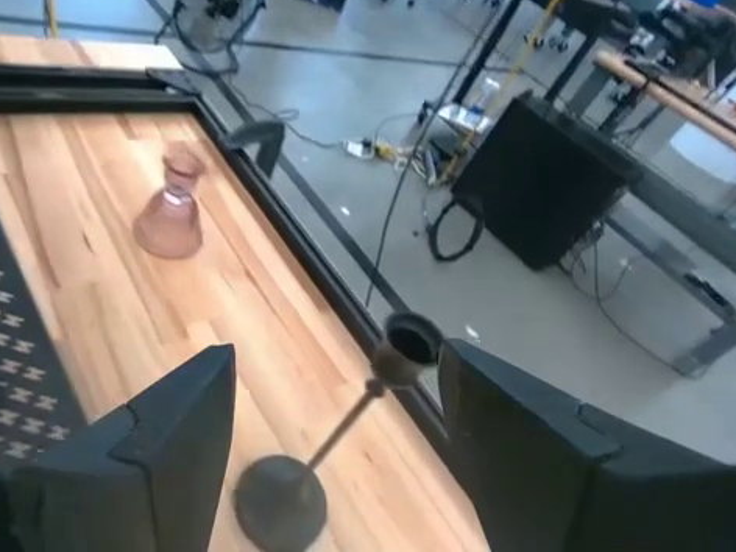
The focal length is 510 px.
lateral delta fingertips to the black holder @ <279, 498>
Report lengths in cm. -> 2.2 cm to the left.
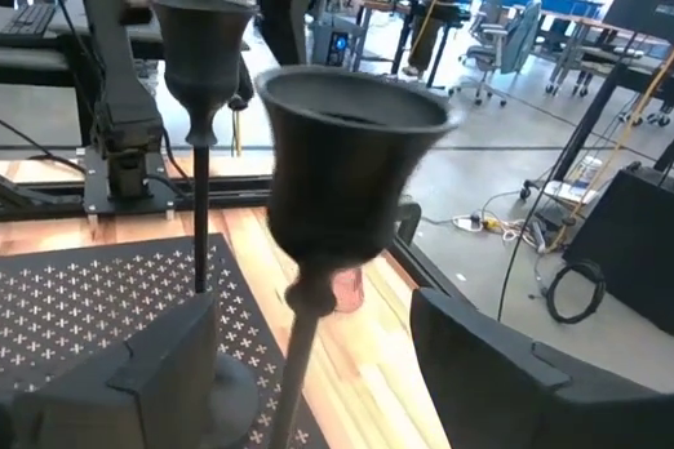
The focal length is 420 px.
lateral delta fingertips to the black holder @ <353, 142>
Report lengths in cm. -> 0.2 cm to the right.
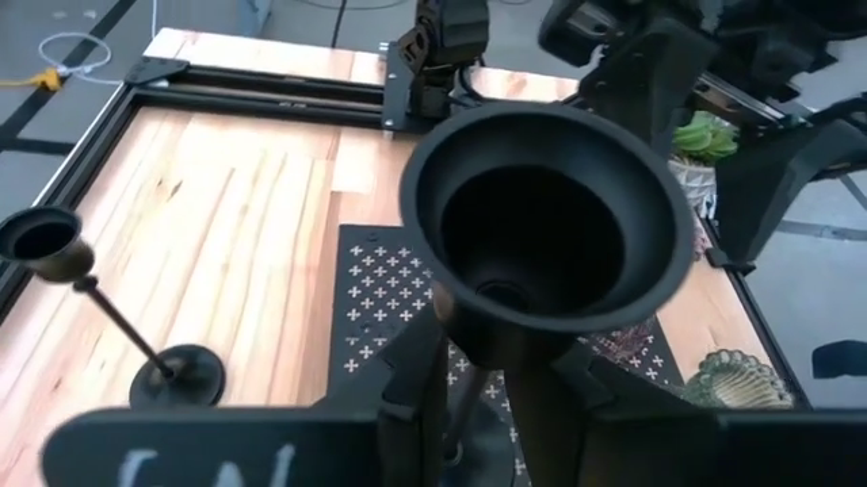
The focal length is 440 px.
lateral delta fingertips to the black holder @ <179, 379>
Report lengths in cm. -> 21.5 cm to the left.
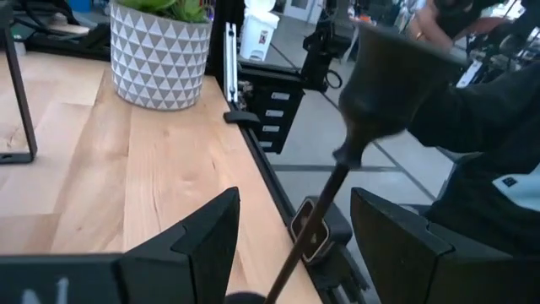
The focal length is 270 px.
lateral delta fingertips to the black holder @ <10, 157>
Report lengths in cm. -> 25.7 cm to the left.
